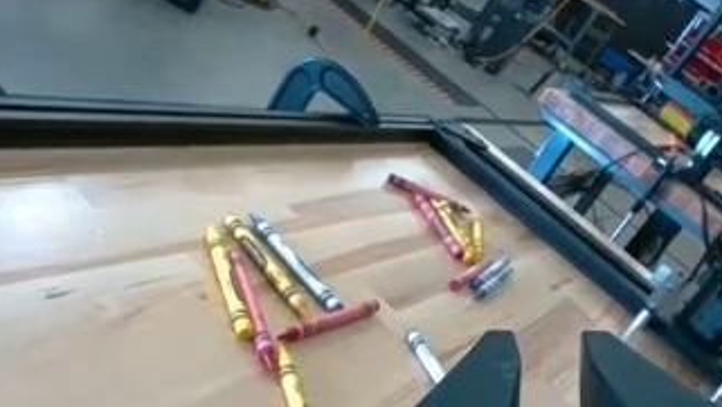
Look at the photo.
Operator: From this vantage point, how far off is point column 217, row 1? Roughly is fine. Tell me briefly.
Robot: About 3895 millimeters from the camera.
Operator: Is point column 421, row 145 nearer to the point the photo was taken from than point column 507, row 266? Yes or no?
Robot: No
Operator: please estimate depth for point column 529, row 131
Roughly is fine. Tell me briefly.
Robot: That's 3915 millimeters.
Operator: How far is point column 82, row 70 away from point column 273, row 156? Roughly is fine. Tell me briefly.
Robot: The distance is about 2142 millimeters.
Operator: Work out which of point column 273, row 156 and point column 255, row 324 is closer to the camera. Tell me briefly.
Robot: The nearer one is point column 255, row 324.
